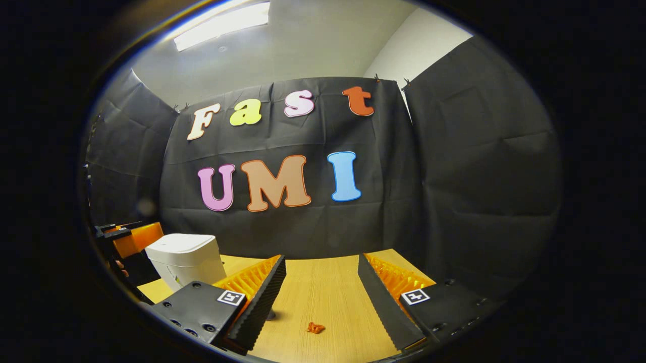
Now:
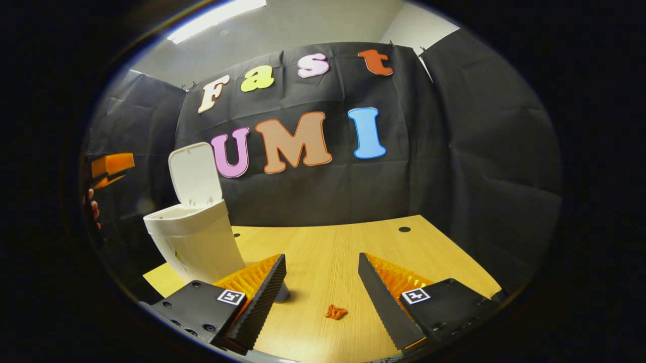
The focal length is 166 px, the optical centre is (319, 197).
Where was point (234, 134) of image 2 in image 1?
[220, 169]
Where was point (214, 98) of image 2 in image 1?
[203, 126]
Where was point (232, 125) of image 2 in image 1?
[219, 160]
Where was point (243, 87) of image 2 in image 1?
[232, 121]
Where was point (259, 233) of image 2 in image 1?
[242, 265]
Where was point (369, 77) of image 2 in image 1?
[350, 118]
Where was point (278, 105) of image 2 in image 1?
[263, 145]
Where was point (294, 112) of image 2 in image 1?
[278, 154]
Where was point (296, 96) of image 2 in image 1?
[281, 137]
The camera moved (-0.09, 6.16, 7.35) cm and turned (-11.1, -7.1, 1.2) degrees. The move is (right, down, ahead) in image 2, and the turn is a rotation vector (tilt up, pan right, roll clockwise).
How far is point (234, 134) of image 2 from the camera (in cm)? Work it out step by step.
Same point in image 1: (220, 169)
Lens distortion: too large to triangulate
Estimated depth: about 80.2 cm
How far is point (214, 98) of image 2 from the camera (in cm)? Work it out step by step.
Same point in image 1: (203, 126)
Lens distortion: too large to triangulate
Estimated depth: about 72.1 cm
